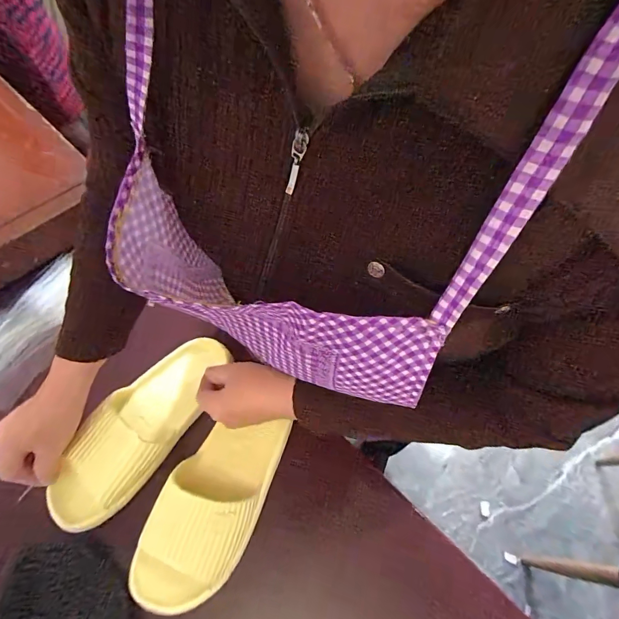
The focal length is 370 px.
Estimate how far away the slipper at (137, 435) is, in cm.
45.1
